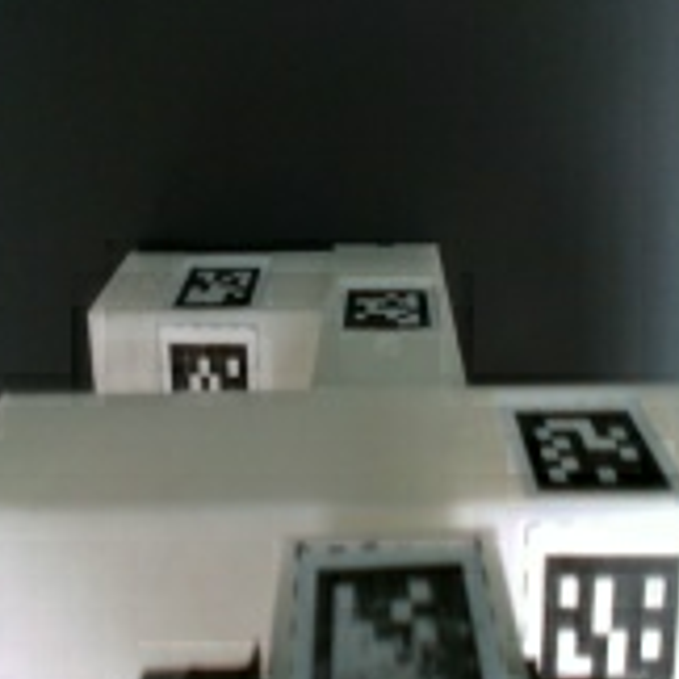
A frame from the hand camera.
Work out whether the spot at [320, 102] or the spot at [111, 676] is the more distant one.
spot at [320, 102]
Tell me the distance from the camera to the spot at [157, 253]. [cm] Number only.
19.8
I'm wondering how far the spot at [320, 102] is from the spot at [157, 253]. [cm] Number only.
5.5
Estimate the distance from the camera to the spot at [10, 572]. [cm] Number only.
10.0
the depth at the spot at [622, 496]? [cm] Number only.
9.8
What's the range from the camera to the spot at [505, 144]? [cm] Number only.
18.8
